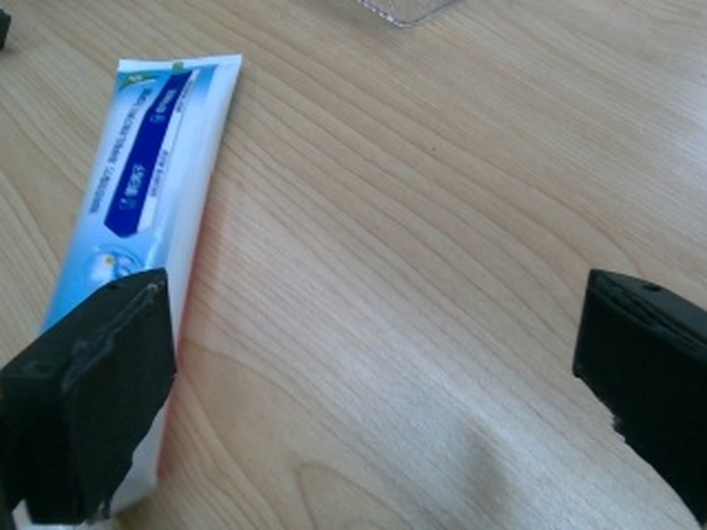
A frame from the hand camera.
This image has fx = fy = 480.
Could you estimate how far the tube at (140, 199) is from the camera? (Unit: mm) Number only.
Answer:
153
Depth comparison between the point at (153, 387) and the point at (637, 215): which is farther?
Answer:
point at (637, 215)
Between the point at (637, 215) and the tube at (140, 199), how far is it? (Unit: mm) Number only.
Answer:
176
Which would the camera see as farther away: the point at (529, 226) or the point at (641, 107)?
Answer:
point at (641, 107)
Relative to the camera, is the point at (60, 444) nearer than the point at (535, 376)? Write 1 for yes and 0 for no.
Answer:
1
